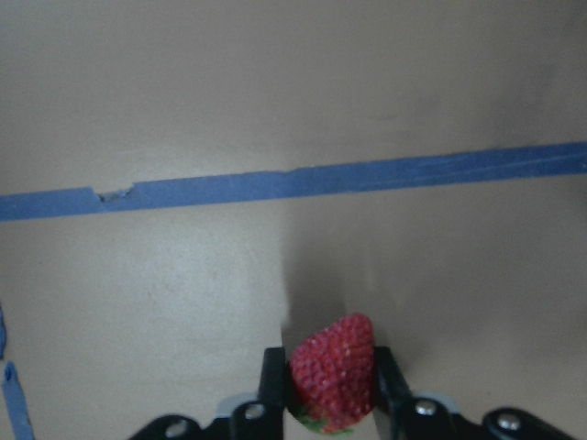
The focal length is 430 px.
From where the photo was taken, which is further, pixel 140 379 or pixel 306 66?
pixel 140 379

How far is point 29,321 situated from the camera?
17.2 centimetres

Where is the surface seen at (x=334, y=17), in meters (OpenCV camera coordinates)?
(0.012, -0.064, 0.134)

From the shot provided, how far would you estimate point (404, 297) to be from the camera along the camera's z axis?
0.497 ft

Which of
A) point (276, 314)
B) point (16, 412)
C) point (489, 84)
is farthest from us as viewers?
point (16, 412)

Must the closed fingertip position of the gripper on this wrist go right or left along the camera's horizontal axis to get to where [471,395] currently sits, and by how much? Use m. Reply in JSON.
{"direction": "right", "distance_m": 0.053}

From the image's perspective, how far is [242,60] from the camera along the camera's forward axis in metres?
0.14

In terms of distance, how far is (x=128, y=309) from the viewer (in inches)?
6.51

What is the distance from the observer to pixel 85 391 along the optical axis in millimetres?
176

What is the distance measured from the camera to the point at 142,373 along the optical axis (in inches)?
6.73

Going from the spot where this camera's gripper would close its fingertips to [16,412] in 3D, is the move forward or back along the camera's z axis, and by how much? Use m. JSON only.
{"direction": "forward", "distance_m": 0.022}

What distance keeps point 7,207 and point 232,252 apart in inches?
3.49

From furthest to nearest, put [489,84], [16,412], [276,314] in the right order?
[16,412] → [276,314] → [489,84]

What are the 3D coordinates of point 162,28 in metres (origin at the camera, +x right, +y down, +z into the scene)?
(-0.044, -0.064, 0.141)

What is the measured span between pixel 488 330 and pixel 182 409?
0.12 m

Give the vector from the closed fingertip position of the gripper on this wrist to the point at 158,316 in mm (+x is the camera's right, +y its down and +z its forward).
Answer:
(-65, -21, 4)

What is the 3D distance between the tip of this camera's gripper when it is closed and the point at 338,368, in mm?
27

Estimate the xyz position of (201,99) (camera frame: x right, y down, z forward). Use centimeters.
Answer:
(-3.2, -4.1, 14.5)

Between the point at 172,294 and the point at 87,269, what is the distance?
3.5cm

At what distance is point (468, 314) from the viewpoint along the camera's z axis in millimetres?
150

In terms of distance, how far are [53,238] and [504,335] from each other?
0.558ft

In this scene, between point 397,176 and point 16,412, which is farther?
point 16,412

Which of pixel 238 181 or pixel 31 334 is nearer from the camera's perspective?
pixel 238 181

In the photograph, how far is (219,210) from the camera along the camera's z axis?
152mm

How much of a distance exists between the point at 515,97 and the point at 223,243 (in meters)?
0.11

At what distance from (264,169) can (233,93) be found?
0.090 feet

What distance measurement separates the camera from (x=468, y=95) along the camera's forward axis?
13.4 cm
